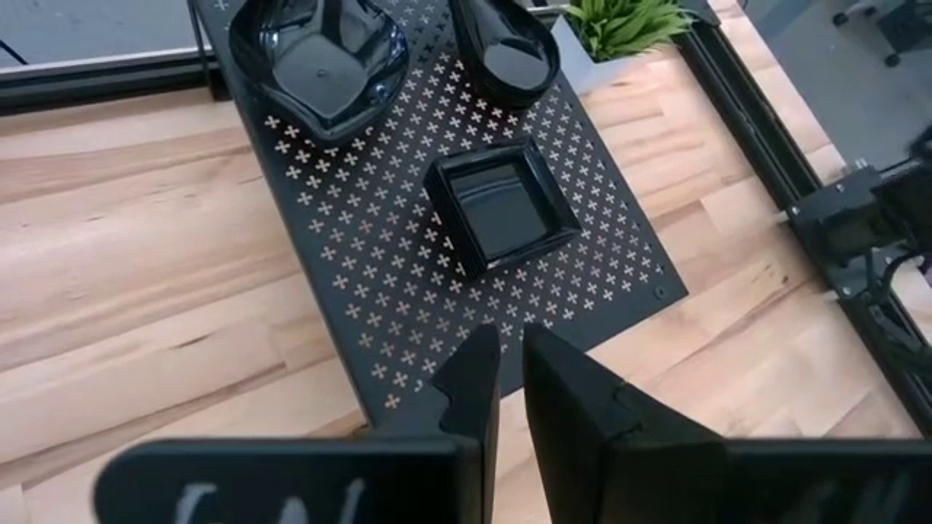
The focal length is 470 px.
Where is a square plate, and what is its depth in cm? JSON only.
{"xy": [500, 203], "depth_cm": 25.4}
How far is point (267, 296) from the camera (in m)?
0.351
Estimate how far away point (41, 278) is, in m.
0.308
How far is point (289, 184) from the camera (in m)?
0.244
